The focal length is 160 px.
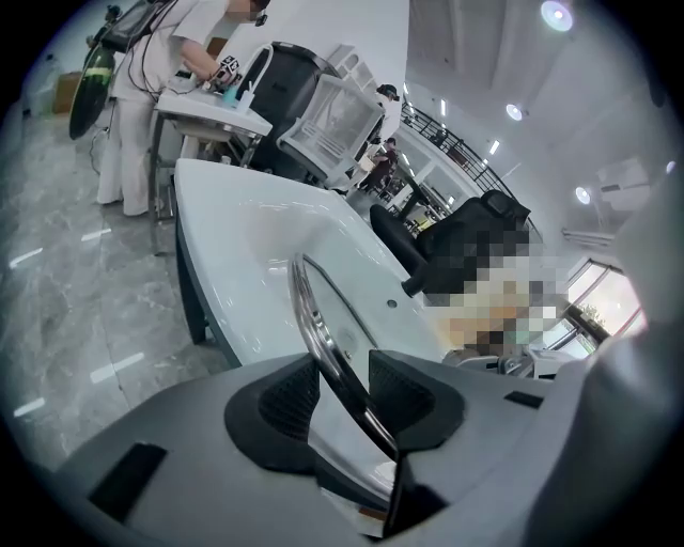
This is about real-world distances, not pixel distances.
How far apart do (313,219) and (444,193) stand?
582.0cm

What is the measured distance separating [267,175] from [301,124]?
0.921 metres

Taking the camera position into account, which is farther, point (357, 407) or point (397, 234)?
point (397, 234)

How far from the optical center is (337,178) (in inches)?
34.40

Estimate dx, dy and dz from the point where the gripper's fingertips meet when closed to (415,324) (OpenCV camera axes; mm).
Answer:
(143, 58, 204)

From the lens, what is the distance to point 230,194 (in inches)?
7.01

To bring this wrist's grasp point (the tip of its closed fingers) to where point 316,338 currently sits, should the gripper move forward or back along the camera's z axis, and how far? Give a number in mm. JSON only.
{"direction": "back", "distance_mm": 20}

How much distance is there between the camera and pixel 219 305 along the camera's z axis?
0.360 ft

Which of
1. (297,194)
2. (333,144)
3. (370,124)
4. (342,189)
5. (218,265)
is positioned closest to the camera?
(218,265)

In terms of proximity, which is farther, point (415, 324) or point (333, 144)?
point (333, 144)

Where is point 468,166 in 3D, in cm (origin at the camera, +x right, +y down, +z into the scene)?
(402.0, -339.0, 384.8)

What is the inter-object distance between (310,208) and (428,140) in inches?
247.65

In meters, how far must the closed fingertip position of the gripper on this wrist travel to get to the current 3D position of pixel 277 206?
0.231

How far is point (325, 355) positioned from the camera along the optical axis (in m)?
0.087

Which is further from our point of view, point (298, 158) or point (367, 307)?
point (298, 158)

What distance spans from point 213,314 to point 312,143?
1096 millimetres

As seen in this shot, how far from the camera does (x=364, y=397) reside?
79 mm

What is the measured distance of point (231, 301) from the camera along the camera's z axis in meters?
0.117

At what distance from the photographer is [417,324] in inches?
12.33

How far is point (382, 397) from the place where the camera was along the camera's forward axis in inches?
3.10

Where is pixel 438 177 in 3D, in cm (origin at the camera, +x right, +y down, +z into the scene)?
(306.2, -301.4, 431.4)

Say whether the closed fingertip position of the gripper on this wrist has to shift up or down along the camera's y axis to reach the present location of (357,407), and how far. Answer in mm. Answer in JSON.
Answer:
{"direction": "down", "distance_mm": 23}

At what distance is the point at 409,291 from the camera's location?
34.2 centimetres

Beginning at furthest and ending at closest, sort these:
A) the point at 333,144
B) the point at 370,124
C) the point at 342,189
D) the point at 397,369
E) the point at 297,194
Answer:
the point at 342,189 → the point at 333,144 → the point at 370,124 → the point at 297,194 → the point at 397,369

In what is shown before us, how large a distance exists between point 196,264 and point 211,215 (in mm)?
65

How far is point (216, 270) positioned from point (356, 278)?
274 millimetres

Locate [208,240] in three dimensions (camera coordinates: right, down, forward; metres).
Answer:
(-0.128, -0.029, 0.127)
